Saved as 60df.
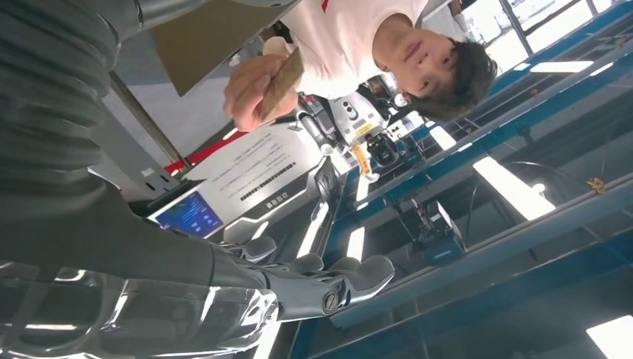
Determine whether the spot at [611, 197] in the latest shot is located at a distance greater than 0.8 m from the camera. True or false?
True
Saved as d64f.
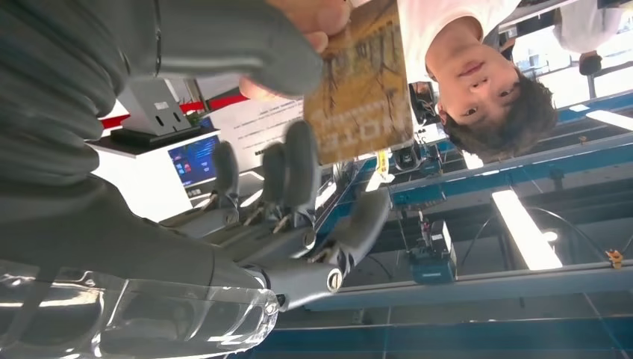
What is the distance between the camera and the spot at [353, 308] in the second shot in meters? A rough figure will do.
Somewhere near 2.4 m.
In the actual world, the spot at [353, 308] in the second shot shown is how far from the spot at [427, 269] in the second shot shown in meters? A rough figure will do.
It's about 0.7 m.
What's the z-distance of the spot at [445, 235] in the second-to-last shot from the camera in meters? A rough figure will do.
Roughly 2.0 m from the viewpoint.
